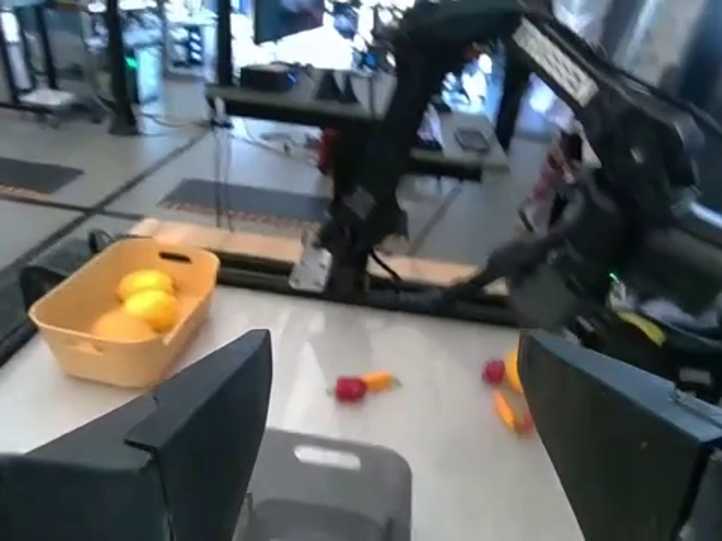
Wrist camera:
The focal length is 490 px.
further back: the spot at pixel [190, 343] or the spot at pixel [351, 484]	The spot at pixel [190, 343].
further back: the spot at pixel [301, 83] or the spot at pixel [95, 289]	The spot at pixel [301, 83].
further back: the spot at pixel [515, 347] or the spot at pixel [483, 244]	The spot at pixel [483, 244].
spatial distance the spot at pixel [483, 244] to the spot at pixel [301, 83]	76.9 inches.
